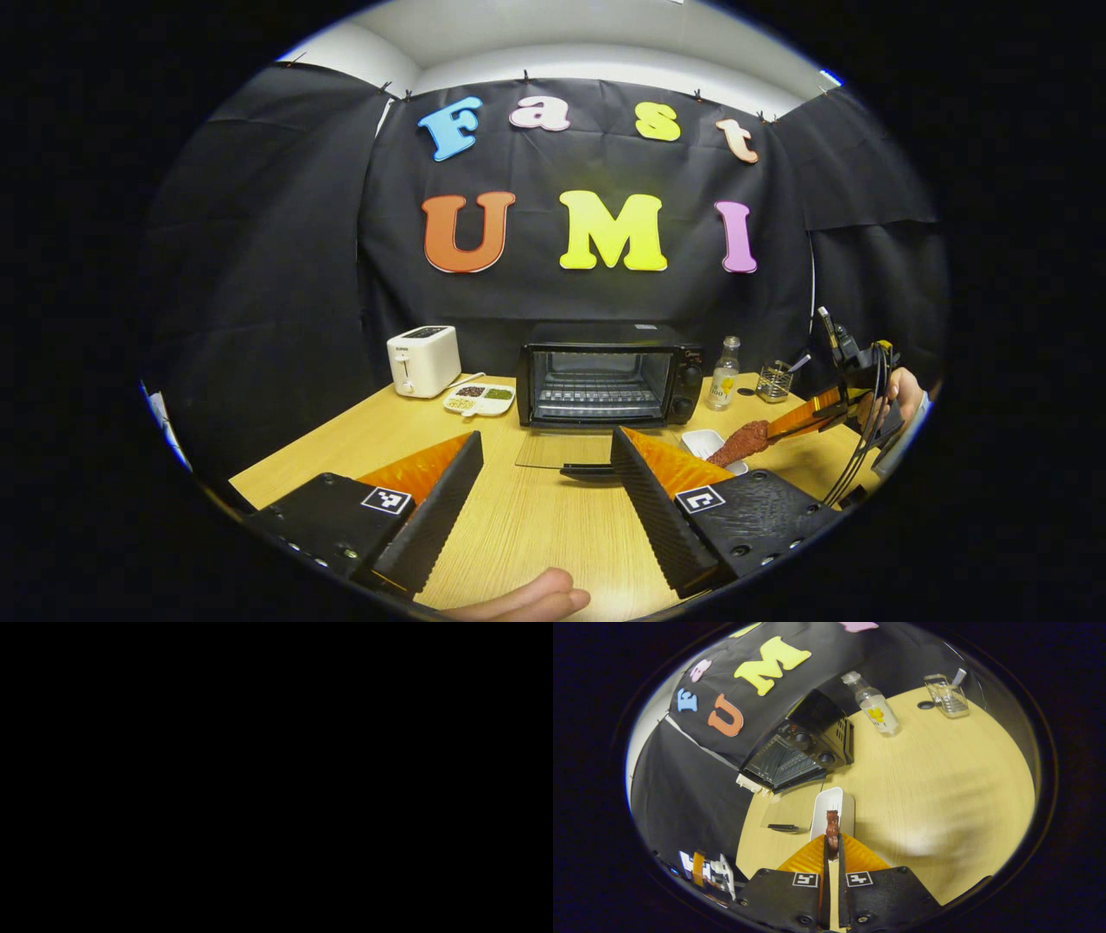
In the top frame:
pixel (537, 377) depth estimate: 0.48 m
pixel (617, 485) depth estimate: 0.32 m
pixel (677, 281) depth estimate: 0.80 m
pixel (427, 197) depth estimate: 0.78 m
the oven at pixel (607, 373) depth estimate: 0.67 m
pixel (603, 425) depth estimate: 0.47 m
